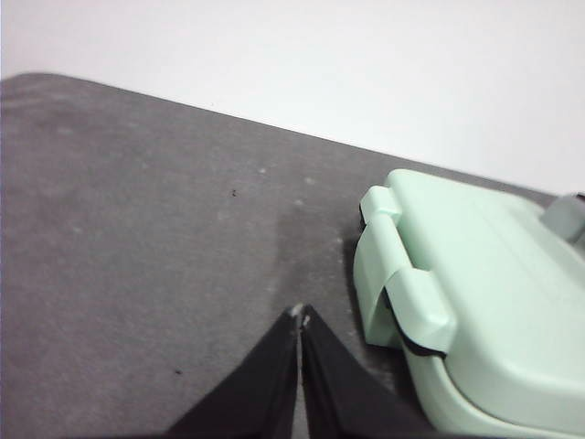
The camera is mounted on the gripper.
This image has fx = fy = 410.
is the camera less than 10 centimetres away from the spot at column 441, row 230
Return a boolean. False
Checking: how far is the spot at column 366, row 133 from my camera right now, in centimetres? Roughly 72.4 centimetres.
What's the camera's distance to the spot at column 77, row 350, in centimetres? Roughly 24.8 centimetres.
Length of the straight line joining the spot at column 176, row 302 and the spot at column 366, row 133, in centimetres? Roughly 51.6 centimetres.
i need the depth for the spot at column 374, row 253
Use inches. Roughly 12.3 inches.
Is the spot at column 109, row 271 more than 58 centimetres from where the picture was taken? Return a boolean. False
